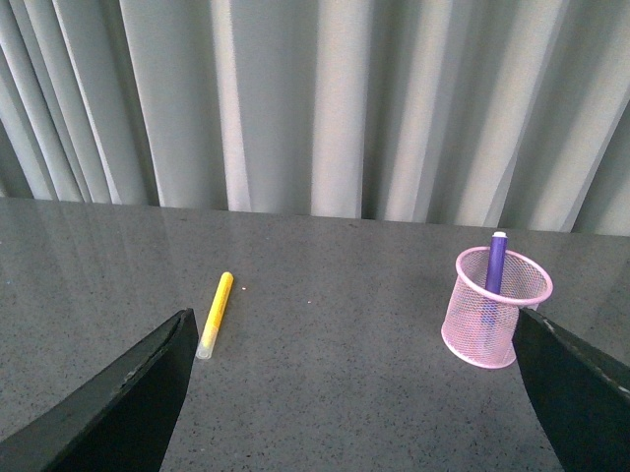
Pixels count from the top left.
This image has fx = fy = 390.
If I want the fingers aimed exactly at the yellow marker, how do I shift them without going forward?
left 121 mm, then down 228 mm
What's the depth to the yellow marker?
roughly 409 mm
